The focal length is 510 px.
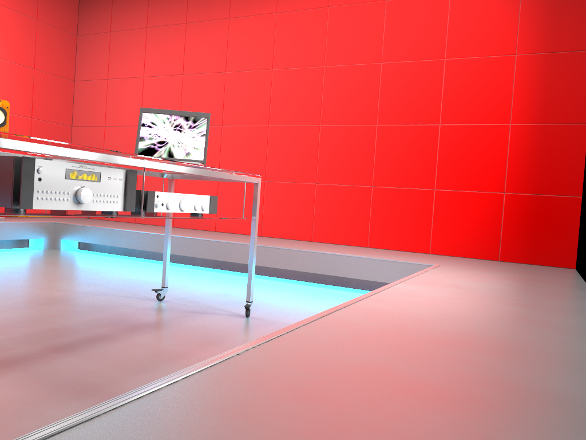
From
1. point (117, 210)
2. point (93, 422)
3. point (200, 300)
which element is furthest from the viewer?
point (200, 300)

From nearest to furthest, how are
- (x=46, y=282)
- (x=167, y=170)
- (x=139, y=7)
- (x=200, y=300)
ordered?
1. (x=167, y=170)
2. (x=200, y=300)
3. (x=46, y=282)
4. (x=139, y=7)

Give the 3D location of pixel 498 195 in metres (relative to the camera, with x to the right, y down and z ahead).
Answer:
(1.51, -0.18, 3.72)

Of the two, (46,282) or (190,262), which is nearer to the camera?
(46,282)

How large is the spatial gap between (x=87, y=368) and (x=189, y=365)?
32cm

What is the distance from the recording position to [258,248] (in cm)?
368

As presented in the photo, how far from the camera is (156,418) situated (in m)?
0.71

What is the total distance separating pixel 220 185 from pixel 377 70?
5.76 feet

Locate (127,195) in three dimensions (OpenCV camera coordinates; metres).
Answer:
(-0.56, -0.08, 1.72)

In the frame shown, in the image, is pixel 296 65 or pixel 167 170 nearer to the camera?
pixel 167 170

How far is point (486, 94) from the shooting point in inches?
148

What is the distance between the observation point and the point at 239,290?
3186mm

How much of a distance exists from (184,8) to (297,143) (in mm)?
1866

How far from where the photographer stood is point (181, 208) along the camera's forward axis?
6.52ft

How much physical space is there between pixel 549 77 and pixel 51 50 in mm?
4757

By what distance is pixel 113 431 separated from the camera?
66cm

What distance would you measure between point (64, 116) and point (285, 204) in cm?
284

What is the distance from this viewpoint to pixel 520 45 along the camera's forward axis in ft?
12.0

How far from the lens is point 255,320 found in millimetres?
2402

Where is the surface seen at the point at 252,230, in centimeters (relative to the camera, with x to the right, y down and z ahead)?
(-19, 5, 245)

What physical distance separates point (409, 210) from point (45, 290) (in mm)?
2621

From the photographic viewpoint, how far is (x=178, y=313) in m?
2.44
